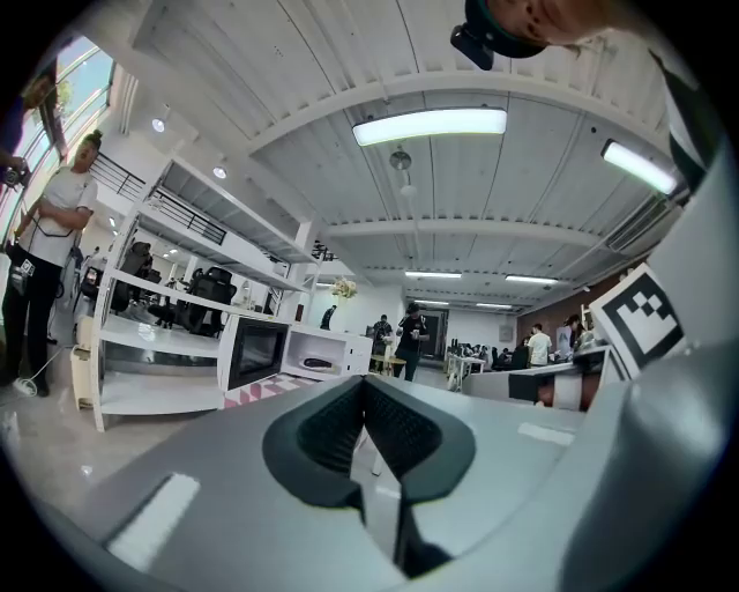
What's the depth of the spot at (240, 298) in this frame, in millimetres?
4022 mm.
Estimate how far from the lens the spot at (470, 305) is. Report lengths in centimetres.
522.3 cm.
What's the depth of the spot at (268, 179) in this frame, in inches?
76.4 in.
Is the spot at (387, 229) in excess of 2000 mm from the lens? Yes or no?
Yes.
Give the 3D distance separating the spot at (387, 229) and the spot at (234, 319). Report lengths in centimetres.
272.0 cm.
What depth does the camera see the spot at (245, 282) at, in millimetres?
4218 mm.
